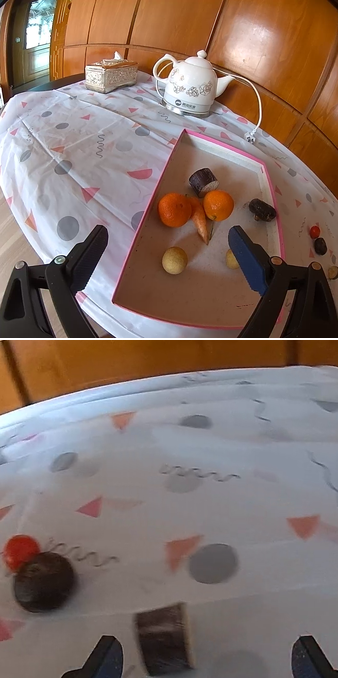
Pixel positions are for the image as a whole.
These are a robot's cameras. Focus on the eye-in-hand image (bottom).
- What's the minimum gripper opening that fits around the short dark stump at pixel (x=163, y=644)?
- about 23 mm
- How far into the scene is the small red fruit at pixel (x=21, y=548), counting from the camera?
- about 194 mm
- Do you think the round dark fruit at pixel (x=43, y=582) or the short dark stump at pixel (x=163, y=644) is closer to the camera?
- the short dark stump
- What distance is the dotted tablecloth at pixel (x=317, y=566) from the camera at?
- about 182 mm
